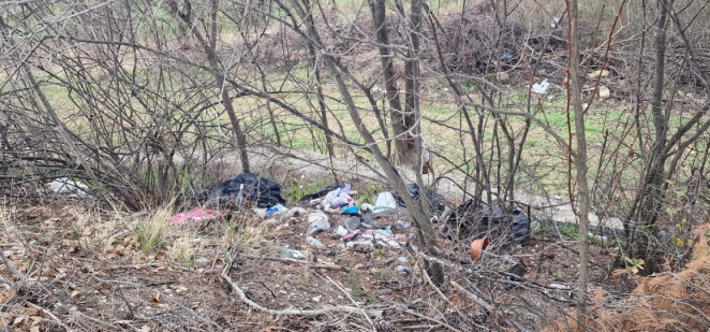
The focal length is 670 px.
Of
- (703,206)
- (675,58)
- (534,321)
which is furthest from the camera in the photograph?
(675,58)

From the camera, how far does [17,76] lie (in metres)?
5.17

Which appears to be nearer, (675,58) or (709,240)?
(709,240)

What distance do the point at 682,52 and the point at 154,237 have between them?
392cm

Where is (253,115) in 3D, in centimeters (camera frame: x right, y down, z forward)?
(-111, -55, 738)

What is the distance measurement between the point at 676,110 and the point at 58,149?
5262 millimetres

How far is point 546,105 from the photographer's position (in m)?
7.62

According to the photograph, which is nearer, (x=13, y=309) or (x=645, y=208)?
(x=13, y=309)

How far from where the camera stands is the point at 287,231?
17.6ft

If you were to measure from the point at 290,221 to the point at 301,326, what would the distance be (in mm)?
2074

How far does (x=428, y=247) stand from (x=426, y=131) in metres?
4.57

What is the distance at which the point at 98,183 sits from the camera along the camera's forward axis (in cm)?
540

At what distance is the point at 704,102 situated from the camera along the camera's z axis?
4.10 m

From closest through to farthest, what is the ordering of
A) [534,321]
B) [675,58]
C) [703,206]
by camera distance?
1. [534,321]
2. [703,206]
3. [675,58]

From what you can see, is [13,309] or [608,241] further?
[608,241]

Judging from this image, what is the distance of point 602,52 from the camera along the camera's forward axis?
8476mm

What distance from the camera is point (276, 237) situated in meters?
5.08

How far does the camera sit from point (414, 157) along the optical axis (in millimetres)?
6880

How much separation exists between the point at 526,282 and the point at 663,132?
129 centimetres

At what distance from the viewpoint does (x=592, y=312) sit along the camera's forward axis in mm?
2948

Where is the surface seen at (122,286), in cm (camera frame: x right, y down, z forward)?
(-132, 68, 388)

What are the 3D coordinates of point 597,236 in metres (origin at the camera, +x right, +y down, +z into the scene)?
(1.83, 0.53, 5.02)

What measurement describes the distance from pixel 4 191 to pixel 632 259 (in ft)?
15.9
